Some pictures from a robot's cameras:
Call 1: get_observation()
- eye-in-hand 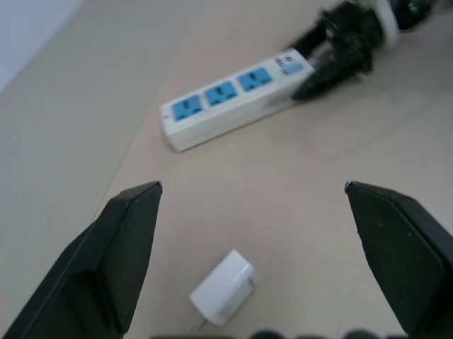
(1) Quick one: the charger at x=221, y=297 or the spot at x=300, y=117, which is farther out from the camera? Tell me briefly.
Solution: It would be the spot at x=300, y=117.
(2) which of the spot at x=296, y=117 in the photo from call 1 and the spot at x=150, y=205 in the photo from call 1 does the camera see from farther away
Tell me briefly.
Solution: I think the spot at x=296, y=117 in the photo from call 1.
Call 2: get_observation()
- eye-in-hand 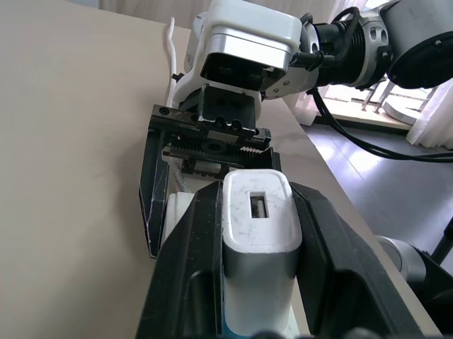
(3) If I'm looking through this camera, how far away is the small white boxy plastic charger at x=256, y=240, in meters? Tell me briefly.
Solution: The camera is 0.07 m from the small white boxy plastic charger at x=256, y=240.
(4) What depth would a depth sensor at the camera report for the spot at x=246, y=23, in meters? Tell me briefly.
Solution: Around 0.12 m.
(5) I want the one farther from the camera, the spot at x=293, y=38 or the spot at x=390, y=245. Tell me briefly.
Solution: I'd go with the spot at x=390, y=245.
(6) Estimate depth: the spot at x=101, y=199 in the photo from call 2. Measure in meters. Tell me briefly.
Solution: 0.18 m, roughly.
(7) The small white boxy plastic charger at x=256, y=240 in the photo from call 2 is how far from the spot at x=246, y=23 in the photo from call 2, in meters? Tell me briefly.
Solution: About 0.09 m apart.
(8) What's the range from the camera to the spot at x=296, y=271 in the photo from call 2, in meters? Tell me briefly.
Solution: It's about 0.08 m away.
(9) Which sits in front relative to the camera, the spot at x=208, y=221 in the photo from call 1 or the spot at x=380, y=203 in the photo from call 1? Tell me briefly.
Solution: I'd say the spot at x=380, y=203 in the photo from call 1.
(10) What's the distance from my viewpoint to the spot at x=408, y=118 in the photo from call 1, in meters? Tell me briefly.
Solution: 0.26 m from the camera.
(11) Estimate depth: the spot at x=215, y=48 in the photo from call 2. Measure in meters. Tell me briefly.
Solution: It's 0.12 m away.
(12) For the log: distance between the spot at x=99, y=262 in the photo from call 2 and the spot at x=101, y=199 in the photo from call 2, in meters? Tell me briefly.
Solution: They're about 0.05 m apart.
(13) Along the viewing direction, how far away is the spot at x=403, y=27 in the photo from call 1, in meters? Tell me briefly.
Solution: The spot at x=403, y=27 in the photo from call 1 sits about 0.28 m away.
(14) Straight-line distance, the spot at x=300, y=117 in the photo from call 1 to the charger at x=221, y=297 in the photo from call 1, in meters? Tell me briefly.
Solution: I get 0.20 m.
